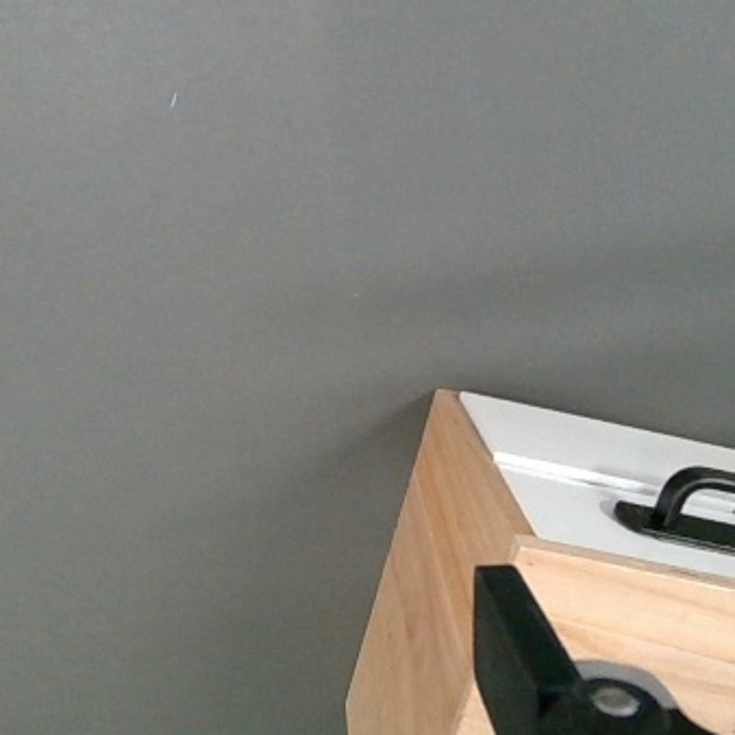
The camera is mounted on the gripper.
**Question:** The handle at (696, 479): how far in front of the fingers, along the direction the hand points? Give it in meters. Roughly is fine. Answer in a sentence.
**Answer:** The handle at (696, 479) lies ahead of the gripper tips, along the gripper axis, by 0.25 meters.

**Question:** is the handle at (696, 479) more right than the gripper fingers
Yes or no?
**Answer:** Yes

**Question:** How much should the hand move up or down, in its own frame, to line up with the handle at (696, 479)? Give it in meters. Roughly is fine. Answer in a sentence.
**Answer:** For the arm to point straight at the handle at (696, 479), its up/down shift in the end effector's frame is 0.05 meters down.

